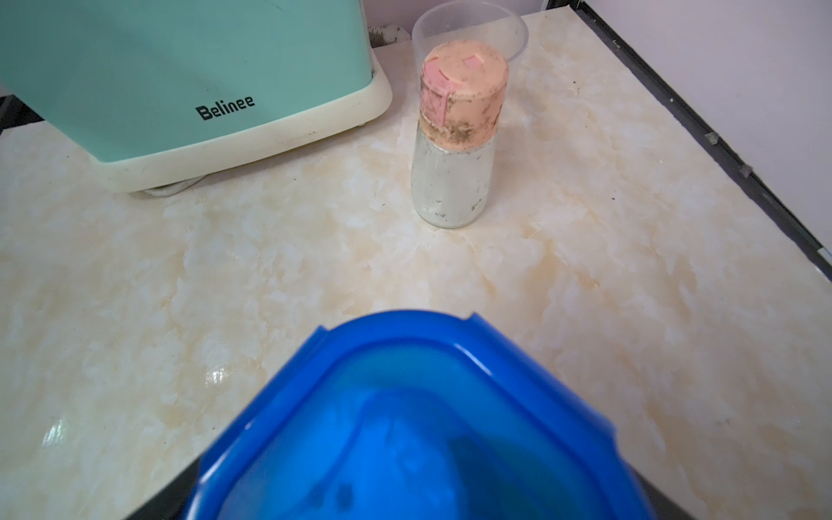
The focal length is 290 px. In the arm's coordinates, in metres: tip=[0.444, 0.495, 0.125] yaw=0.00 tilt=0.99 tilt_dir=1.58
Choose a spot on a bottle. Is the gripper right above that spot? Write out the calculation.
Bottle: at (463, 69)
Spot straight below the gripper: (409, 423)
Offset right in the image ≈ 0.029 m
Offset up in the image ≈ 0.151 m
Image right, in the arm's axes = (cos(yaw), sin(yaw)) = (cos(0.00), sin(0.00)) = (1.000, 0.000)
Image up, in the arm's axes = (-sin(yaw), cos(yaw)) = (0.000, 1.000)
Move = offset right × image right + offset up × image up = 0.029 × (1.000, 0.000) + 0.151 × (0.000, 1.000) = (0.029, 0.151) m
Goal = tip + move = (0.444, 0.495) + (0.029, 0.151) = (0.473, 0.646) m
Length of the move = √(0.029² + 0.151²) = 0.154 m
Lined up (within 0.02 m)? 0.154 ≥ 0.02, so no
